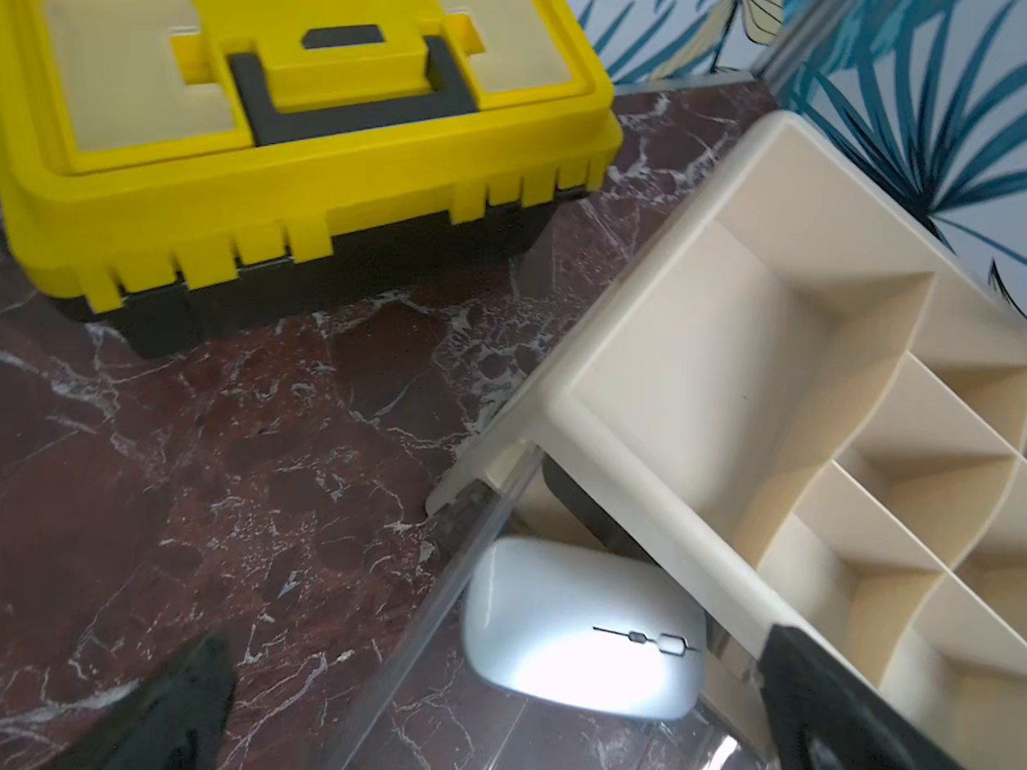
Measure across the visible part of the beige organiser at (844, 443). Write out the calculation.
Physical size ≈ 16.8 cm
Edge pixels: (738, 642), (962, 269)
Apparent size = sqrt((962 - 738)^2 + (642 - 269)^2) = 435 px
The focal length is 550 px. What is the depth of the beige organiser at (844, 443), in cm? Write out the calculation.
Depth = focal length * physical size / apparent size = 550 * 16.8 / 435 = 21.2 cm
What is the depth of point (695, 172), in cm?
63.4
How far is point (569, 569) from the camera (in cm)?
23.9
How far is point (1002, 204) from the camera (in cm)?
59.3
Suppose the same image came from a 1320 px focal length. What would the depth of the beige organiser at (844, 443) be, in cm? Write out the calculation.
Depth = focal length * physical size / apparent size = 1320 * 16.8 / 435 = 51.0 cm
